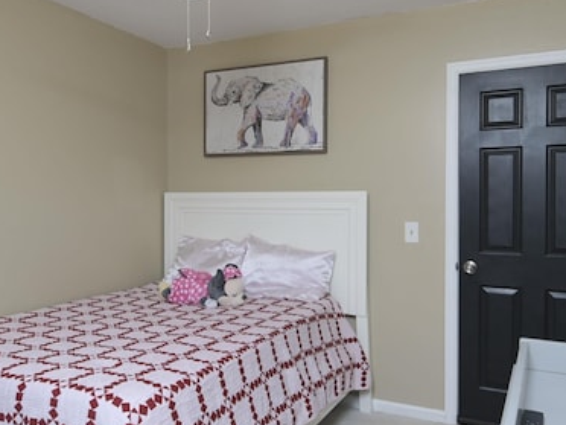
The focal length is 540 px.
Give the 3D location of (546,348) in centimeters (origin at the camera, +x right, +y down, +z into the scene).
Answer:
(78, 40, 164)

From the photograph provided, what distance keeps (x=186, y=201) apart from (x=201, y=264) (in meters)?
0.60

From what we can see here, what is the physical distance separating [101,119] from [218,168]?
87 centimetres

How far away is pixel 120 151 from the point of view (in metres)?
3.57

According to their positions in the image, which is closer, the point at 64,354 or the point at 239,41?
the point at 64,354

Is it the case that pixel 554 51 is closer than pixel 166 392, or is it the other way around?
pixel 166 392

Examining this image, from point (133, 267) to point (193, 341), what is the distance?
158 centimetres

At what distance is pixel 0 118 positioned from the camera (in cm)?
276

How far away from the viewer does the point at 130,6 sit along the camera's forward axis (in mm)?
3122

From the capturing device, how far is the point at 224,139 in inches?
149

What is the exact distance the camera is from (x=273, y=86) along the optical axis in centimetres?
362

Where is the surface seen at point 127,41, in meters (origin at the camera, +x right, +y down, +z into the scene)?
(-1.06, -1.15, 3.62)

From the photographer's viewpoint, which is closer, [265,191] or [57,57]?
[57,57]

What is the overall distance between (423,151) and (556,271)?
0.97 meters

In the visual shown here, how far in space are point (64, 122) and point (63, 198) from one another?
1.47 feet

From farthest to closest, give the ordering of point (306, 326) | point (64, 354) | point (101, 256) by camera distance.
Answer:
point (101, 256)
point (306, 326)
point (64, 354)

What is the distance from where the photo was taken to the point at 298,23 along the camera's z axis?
11.3 feet

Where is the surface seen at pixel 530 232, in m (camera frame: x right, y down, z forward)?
(1.34, 0.11, 3.01)

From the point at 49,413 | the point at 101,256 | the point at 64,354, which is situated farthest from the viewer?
the point at 101,256

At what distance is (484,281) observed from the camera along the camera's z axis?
10.2 ft

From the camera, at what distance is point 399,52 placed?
3297 mm

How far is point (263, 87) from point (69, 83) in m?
1.24

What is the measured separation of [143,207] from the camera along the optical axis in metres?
3.78
